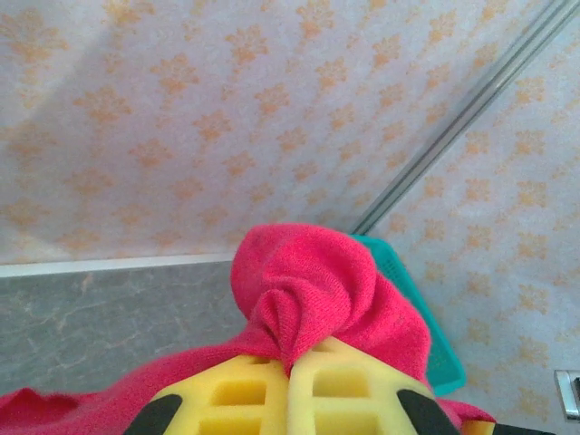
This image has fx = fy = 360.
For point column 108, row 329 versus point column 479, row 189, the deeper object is point column 479, row 189.
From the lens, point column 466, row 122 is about 0.711 m away.
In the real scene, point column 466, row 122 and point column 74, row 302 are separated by 0.772 m, point to point.
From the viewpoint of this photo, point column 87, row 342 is 0.503 m away.
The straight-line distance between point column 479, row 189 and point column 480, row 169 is 0.041 m.
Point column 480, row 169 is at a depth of 0.702 m.
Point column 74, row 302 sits 0.531 m from the camera.
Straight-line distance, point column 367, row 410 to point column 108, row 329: 0.562 m.
